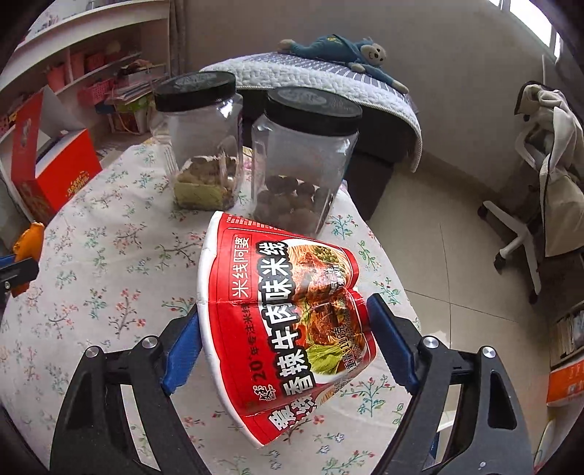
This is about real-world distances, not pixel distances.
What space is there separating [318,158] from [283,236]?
98 millimetres

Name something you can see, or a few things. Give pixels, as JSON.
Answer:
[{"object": "draped office chair", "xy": [547, 183]}, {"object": "peel", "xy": [31, 237]}]

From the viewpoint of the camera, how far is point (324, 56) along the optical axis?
54.7 cm

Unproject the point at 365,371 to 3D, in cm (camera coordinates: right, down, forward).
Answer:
(7.2, 13.0, 18.7)

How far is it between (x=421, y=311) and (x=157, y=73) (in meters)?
1.49

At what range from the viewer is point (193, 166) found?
0.764ft

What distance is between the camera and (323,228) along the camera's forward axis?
0.951 ft

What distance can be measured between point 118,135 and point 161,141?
3.924 ft

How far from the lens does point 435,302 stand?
53.6 cm

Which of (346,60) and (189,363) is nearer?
(189,363)

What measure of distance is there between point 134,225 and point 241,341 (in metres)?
0.26

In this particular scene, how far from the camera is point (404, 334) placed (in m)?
0.08

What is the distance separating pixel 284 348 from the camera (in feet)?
0.30

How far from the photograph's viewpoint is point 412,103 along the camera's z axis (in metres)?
0.65

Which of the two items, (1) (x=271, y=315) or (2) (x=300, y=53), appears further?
(2) (x=300, y=53)

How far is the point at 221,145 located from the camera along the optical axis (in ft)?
0.72

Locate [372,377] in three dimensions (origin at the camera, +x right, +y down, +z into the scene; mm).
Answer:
(80, 137, 184)

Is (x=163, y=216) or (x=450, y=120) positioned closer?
(x=163, y=216)
